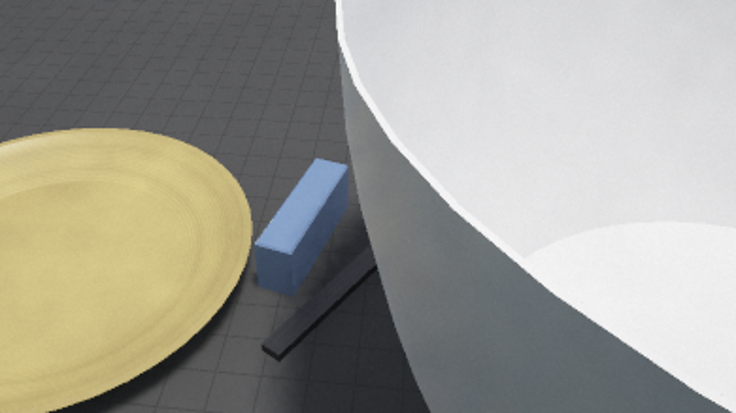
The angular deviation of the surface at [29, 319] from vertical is 90°.
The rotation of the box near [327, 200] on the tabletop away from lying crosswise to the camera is 70°.
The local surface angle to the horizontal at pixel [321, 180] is 1°.
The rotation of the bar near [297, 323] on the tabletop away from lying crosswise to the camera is 54°.
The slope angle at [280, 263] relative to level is 90°.
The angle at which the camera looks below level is 39°.
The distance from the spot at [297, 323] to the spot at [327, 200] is 2.0 in.
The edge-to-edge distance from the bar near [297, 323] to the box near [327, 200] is 0.3 in.
